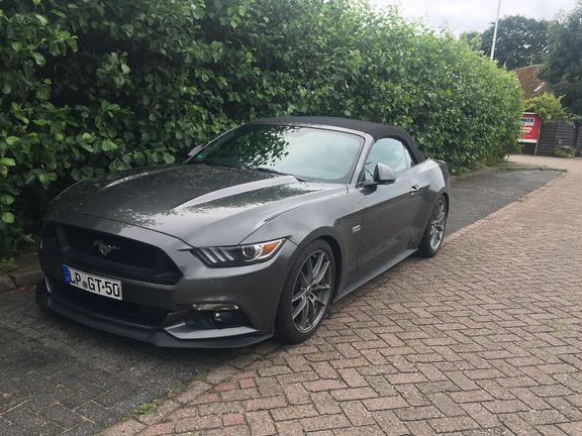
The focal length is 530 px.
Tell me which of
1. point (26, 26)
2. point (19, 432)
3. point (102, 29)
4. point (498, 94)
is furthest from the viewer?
point (498, 94)

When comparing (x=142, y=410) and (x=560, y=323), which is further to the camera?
(x=560, y=323)

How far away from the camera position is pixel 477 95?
529 inches

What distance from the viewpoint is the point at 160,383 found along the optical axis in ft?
9.78

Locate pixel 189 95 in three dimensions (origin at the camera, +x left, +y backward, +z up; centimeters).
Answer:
(105, -553, 127)

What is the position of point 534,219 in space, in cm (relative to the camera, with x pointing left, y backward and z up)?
(-411, -909, -3)

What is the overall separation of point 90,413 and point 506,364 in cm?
257

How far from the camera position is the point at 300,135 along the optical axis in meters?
4.65

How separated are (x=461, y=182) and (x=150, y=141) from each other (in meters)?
10.2

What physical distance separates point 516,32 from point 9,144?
256 feet

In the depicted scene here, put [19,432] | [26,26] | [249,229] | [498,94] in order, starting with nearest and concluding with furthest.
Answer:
1. [19,432]
2. [249,229]
3. [26,26]
4. [498,94]

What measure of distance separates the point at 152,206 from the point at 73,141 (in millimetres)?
1574

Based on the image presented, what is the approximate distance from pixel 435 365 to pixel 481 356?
1.32 ft

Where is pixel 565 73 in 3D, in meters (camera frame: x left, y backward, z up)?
(-17.47, -34.27, 9.23)

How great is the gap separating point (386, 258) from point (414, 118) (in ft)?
21.3

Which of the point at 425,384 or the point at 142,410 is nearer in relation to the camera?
the point at 142,410

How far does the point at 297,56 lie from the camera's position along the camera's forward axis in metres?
7.11

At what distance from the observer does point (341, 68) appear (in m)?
7.89

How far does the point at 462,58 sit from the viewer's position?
12.7 meters

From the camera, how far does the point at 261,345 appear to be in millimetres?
3529

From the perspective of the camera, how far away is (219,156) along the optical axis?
462cm

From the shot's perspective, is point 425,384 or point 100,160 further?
point 100,160

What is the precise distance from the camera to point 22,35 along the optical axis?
380 centimetres
